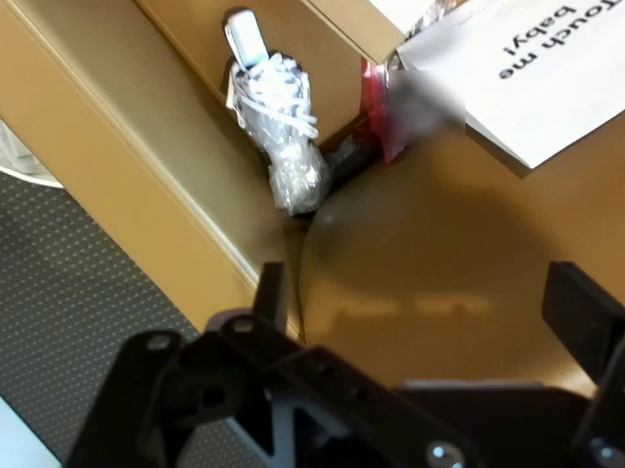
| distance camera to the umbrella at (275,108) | 62.3 cm |
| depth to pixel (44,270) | 130.3 cm |
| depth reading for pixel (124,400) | 9.1 cm |
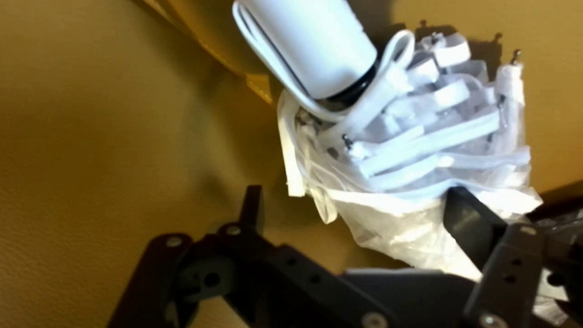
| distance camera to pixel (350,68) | 13.2 cm |
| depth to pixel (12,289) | 11.6 cm |
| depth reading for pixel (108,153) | 15.5 cm |
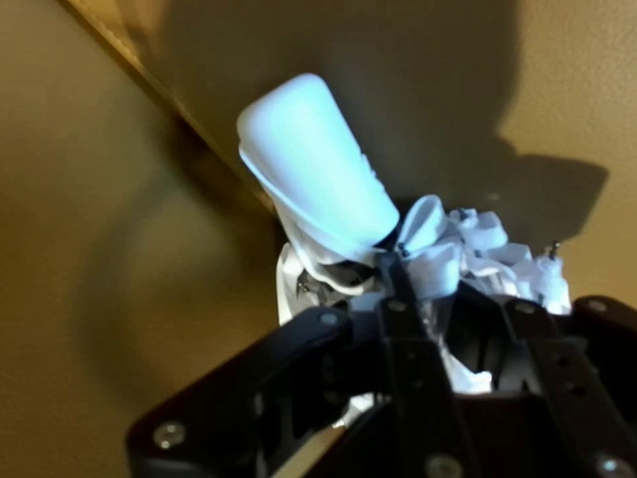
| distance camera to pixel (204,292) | 19.1 cm |
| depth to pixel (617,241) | 16.3 cm |
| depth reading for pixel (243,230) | 22.1 cm |
